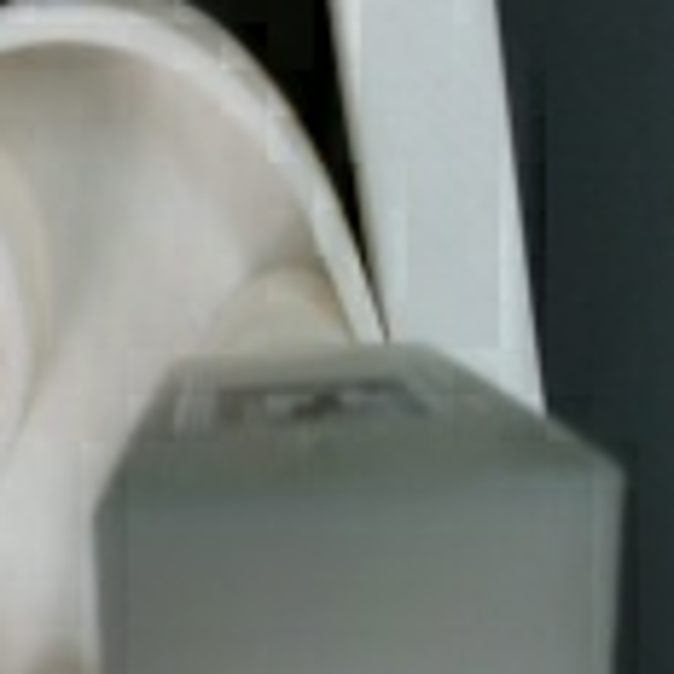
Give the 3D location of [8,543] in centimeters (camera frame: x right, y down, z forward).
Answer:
(-5.5, 2.0, 15.2)

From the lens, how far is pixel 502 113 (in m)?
0.127

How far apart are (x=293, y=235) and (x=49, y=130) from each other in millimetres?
39

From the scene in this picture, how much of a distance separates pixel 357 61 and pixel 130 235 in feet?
0.142

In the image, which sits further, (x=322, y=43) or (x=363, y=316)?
(x=322, y=43)

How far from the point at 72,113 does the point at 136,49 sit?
0.063 ft

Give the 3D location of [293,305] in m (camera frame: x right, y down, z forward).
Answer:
(-0.007, -0.003, 0.140)

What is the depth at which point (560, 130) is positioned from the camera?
0.160 m

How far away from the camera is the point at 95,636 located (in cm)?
15.5

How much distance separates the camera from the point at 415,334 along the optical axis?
13.1 cm

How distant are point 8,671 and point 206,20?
7.1 cm

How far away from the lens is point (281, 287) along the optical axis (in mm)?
144

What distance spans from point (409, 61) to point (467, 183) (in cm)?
1.3

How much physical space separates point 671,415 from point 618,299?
1.6 centimetres

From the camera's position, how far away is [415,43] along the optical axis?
0.124 metres

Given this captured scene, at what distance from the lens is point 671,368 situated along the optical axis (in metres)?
0.169

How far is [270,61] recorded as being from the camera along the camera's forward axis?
0.153 meters

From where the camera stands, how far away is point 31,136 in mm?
139

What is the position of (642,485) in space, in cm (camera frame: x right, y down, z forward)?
(5.5, 1.5, 17.2)
